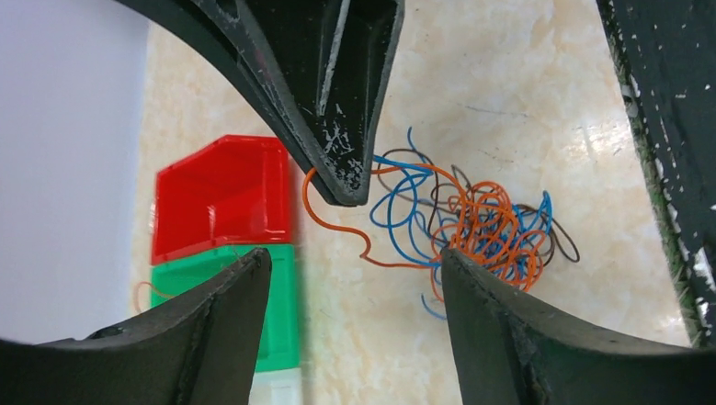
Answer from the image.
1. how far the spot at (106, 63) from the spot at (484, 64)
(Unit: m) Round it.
It comes to 0.70 m.
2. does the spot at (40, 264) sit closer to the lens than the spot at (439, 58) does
No
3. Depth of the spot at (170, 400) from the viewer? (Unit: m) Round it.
The spot at (170, 400) sits about 0.07 m away.
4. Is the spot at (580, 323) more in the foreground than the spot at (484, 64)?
Yes
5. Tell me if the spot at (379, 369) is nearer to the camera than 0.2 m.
No
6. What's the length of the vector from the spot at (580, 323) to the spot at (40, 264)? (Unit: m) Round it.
About 0.72 m apart.
